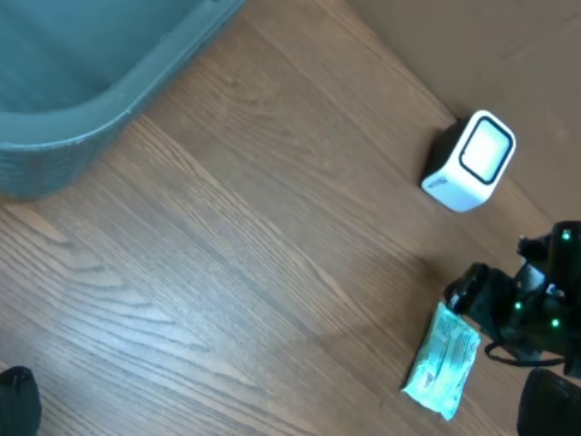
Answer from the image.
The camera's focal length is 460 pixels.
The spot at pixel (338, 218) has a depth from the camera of 24.2 in.
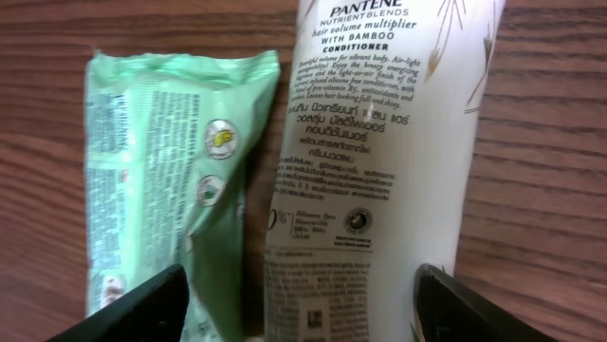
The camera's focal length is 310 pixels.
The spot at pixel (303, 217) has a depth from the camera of 3.3 in.
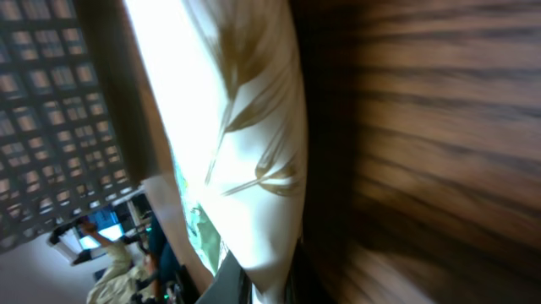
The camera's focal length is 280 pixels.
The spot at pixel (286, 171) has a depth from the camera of 2.7 in.
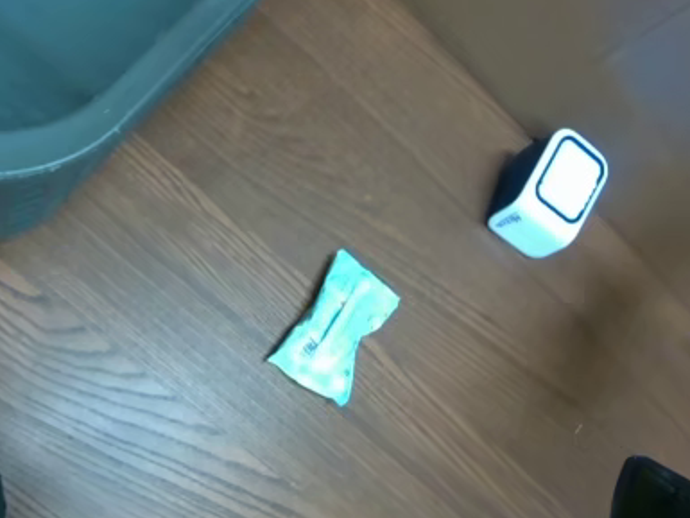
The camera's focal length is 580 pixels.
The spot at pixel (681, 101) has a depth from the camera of 26.1 in.
